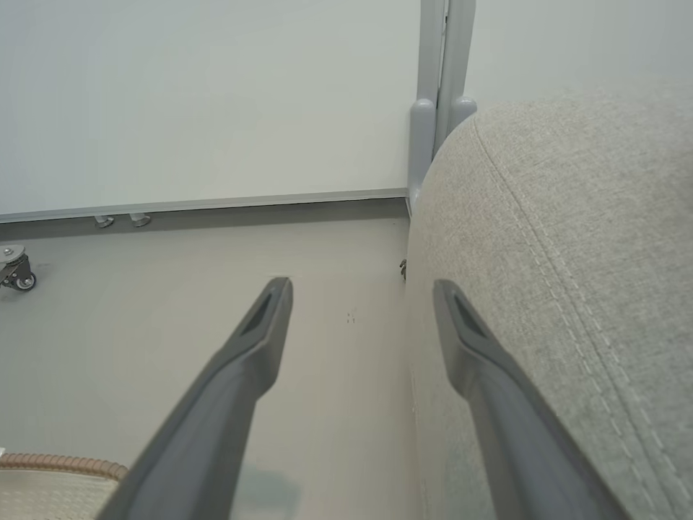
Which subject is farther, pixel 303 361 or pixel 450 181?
pixel 303 361

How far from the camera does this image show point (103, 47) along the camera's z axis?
1.622 ft

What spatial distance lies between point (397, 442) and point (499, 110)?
0.35 metres

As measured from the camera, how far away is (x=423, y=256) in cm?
26.6

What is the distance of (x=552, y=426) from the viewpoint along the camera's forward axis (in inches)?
2.50

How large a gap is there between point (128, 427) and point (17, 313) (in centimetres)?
35.6

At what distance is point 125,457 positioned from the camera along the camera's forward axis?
40.9 cm

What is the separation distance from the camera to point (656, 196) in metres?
0.14

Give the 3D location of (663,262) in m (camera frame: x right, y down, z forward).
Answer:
(0.112, 0.001, 0.122)

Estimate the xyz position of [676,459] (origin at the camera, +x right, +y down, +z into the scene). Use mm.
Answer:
(87, 53, 88)

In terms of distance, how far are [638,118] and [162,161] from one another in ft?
2.15

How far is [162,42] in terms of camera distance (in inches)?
19.39

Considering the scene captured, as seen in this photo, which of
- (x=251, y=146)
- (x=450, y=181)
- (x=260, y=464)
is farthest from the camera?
(x=251, y=146)

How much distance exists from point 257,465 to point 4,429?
1.162 feet

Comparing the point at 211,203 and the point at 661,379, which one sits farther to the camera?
the point at 211,203

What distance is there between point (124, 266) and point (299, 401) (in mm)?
453

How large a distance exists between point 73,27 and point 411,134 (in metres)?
0.52

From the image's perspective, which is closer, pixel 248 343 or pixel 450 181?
pixel 248 343

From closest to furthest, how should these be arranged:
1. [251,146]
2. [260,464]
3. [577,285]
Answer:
1. [577,285]
2. [260,464]
3. [251,146]

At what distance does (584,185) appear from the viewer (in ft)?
0.53

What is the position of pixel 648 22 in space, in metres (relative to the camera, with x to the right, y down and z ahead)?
(0.426, -0.336, 0.470)

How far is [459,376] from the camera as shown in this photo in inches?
3.45

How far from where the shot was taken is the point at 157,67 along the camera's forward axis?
0.51 meters
